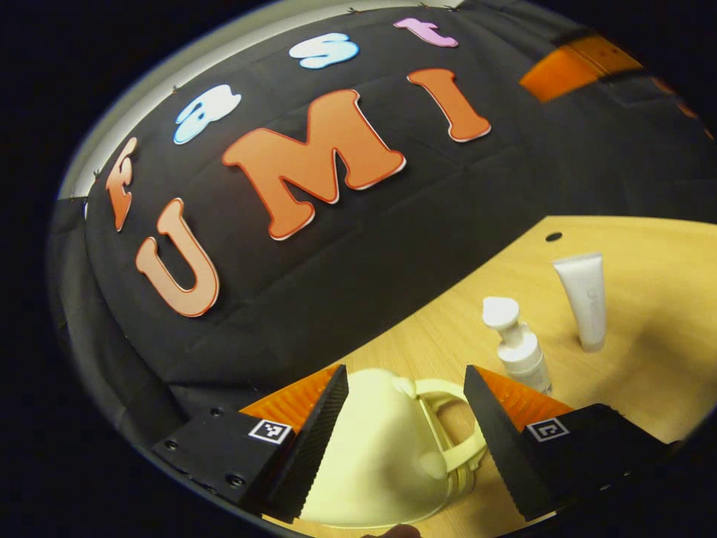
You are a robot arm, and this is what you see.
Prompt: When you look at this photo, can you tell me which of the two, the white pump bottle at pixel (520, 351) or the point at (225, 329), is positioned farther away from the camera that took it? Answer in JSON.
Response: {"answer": "point at (225, 329)"}

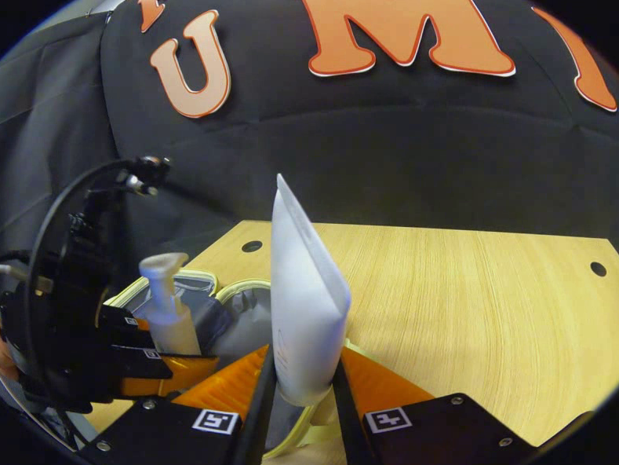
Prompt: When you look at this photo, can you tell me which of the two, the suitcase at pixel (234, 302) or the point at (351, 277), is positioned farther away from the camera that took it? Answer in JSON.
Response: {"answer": "point at (351, 277)"}

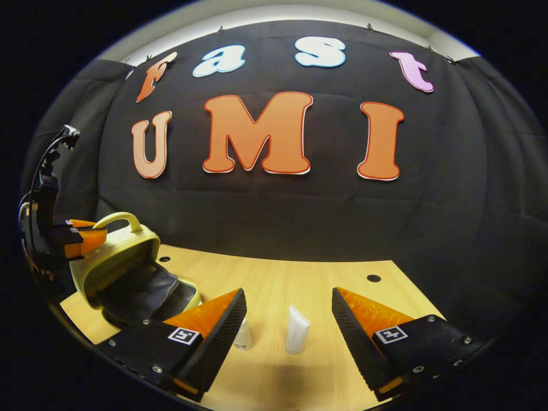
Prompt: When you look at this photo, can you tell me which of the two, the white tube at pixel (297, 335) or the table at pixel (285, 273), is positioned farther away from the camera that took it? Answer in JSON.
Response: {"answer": "table"}

